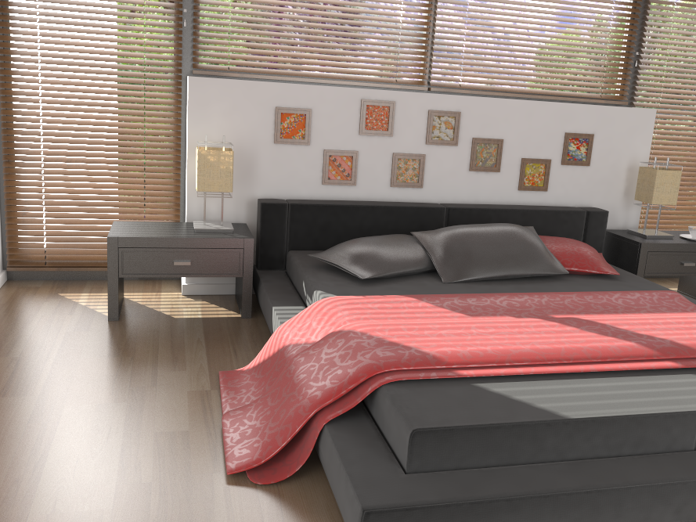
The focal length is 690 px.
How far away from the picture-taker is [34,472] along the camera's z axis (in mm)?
2107

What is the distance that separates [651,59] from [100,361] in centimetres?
397

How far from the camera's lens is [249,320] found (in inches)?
141

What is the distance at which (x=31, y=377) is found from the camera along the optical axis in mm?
2749

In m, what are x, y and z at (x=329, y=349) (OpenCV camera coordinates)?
(-0.06, 0.30, 2.40)

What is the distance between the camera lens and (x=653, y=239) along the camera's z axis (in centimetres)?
419

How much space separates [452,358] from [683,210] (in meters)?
3.44

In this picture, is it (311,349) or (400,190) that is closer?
(311,349)

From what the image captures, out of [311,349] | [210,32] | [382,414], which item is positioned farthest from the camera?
[210,32]

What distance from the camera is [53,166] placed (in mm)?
3871

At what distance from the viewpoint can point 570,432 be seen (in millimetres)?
1968

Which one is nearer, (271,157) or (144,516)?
(144,516)

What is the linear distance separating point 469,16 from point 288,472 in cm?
314

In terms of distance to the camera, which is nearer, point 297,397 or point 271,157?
point 297,397

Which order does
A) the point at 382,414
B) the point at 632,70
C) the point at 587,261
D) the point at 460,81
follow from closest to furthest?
the point at 382,414 < the point at 587,261 < the point at 460,81 < the point at 632,70

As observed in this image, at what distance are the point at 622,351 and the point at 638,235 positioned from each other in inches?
83.3

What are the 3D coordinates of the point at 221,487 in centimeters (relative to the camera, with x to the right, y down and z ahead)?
(-37, 67, 209)

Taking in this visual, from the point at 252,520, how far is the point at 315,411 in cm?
37

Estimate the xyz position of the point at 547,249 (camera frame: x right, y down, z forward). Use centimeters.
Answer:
(106, -6, 368)

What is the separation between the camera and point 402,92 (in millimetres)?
3958

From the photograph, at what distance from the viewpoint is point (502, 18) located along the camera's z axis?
14.1 ft

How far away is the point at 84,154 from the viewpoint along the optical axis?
3.89 meters

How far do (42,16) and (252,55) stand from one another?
113 cm
